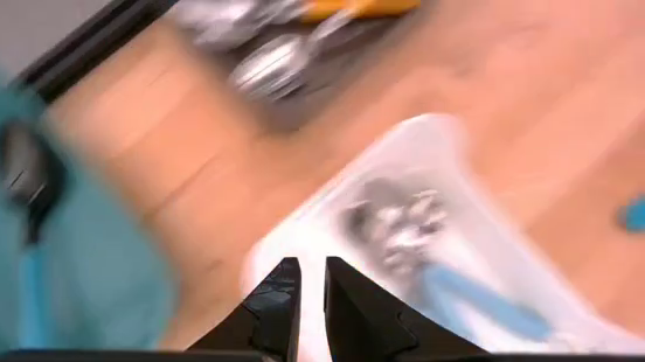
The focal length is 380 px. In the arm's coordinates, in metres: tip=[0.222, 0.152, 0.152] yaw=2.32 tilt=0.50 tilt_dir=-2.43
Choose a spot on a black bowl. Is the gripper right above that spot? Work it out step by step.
Black bowl: at (35, 173)
Where the gripper would land: (284, 275)
Gap right in the picture: about -0.172 m
Gap up in the picture: about 0.070 m
Picture right, in the arm's axes = (cos(yaw), sin(yaw)) = (cos(2.32), sin(2.32)) = (-0.681, 0.732)
Picture up, in the arm's axes = (-sin(yaw), cos(yaw)) = (-0.732, -0.681)
Move = gap right * picture right + gap up * picture up = -0.172 * (-0.681, 0.732) + 0.070 * (-0.732, -0.681) = (0.066, -0.174) m
Target = tip + move = (0.222, 0.152) + (0.066, -0.174) = (0.288, -0.022) m
Distance to move = sqrt(0.066^2 + (-0.174)^2) = 0.186 m
Lined up (within 0.02 m)? 0.186 >= 0.02, so no
